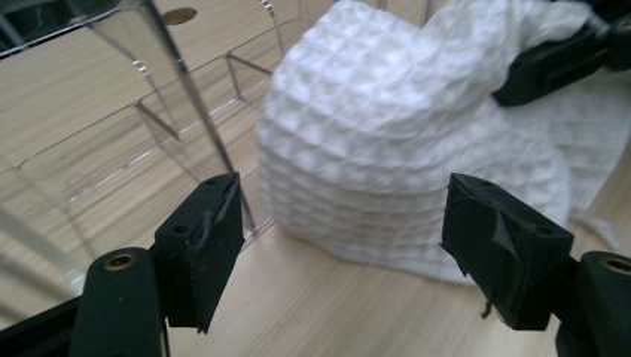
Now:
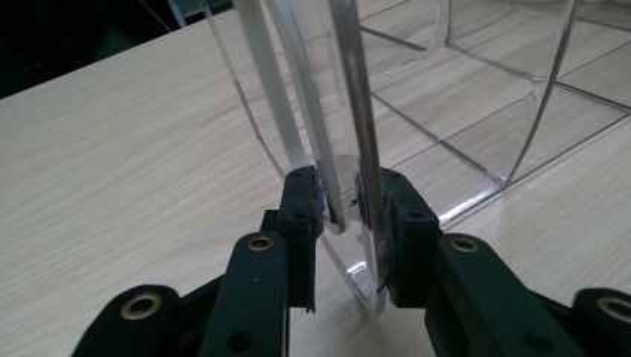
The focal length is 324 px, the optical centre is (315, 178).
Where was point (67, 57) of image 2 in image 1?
out of view
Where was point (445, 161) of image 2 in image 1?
hidden
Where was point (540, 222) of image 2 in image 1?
[273, 255]
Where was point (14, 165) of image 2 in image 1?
out of view
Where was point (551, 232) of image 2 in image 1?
[277, 263]
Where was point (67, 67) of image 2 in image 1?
out of view
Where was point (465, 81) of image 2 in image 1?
[246, 134]
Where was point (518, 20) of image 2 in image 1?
hidden
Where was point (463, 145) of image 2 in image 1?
hidden
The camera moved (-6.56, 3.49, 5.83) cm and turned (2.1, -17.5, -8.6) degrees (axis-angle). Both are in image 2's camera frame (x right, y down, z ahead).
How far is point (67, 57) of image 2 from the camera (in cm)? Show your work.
Match in image 1: out of view, so can't triangulate
Depth ≈ 130.4 cm
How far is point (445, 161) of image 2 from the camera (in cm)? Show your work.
Match in image 1: hidden, so can't triangulate
Depth ≈ 16.2 cm
